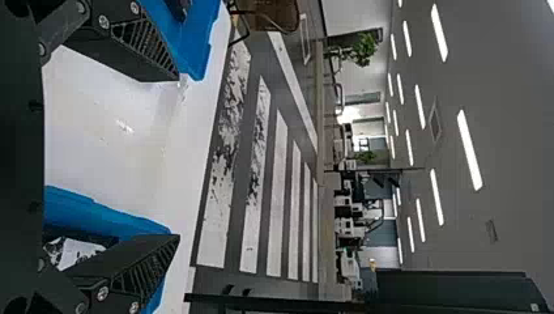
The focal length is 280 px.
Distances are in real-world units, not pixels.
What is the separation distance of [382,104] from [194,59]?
10042 millimetres

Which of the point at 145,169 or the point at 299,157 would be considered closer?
the point at 145,169

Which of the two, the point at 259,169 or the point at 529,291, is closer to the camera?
the point at 529,291

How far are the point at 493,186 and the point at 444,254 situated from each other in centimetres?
311.8

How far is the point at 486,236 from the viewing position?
3919mm

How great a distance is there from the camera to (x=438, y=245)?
6570mm

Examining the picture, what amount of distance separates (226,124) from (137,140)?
2.057 metres

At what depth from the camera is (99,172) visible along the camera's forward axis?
1.432 feet

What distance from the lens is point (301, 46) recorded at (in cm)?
661.1

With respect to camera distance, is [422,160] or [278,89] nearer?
[278,89]

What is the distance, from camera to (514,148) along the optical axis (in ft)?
10.055

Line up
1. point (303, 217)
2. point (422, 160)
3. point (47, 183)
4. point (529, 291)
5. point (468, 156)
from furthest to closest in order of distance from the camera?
point (422, 160)
point (303, 217)
point (468, 156)
point (529, 291)
point (47, 183)

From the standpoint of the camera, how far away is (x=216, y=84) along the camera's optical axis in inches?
32.58

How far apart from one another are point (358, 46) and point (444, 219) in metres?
6.577

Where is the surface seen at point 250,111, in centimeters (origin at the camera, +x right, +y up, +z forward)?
(-34.5, 48.3, 313.7)

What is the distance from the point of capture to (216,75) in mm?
834

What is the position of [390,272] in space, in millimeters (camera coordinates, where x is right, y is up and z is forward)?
(587, -634, 1527)

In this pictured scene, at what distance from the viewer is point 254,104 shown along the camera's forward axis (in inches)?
127.84

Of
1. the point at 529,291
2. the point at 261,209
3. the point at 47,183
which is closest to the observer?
the point at 47,183

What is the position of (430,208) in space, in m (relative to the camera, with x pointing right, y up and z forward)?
(3.660, -1.302, 6.930)

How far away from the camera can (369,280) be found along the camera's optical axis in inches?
453.92

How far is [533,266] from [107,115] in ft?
12.873

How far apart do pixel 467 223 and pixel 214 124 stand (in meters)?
4.511
